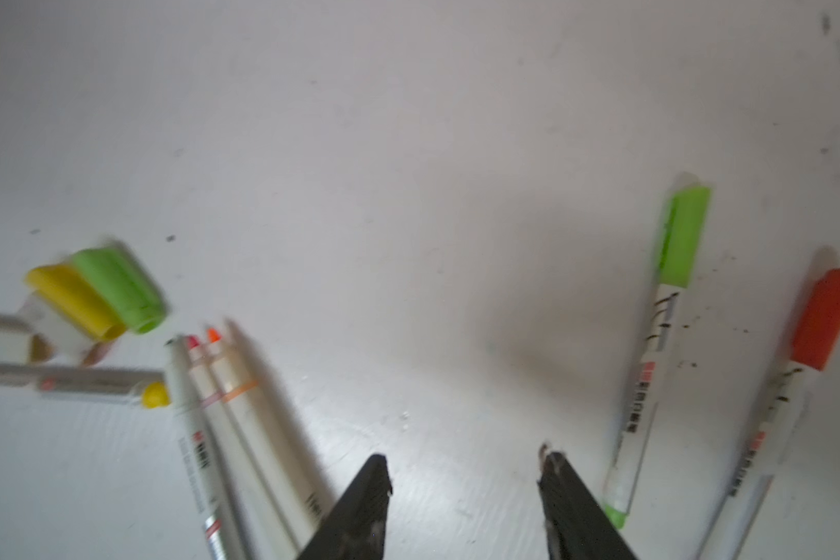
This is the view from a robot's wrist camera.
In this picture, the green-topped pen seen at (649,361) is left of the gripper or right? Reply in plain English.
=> Hmm, right.
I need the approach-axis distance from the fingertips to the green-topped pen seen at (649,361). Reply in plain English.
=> That'd be 5.6 cm.
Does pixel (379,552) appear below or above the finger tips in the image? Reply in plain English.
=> Pixel (379,552) appears below the finger tips in the image.
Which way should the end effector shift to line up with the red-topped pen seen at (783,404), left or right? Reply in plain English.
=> Should be right.
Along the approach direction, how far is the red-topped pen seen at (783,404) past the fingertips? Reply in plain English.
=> 4.5 cm or so.
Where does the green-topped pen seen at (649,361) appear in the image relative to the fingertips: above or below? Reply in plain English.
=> In the image, the green-topped pen seen at (649,361) is above the fingertips.
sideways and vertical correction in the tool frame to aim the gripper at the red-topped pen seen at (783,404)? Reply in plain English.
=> You'd move 13.6 cm to the right and 2.4 cm down.
